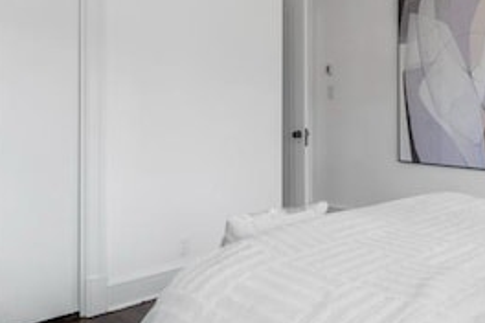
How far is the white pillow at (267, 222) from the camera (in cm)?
204.1
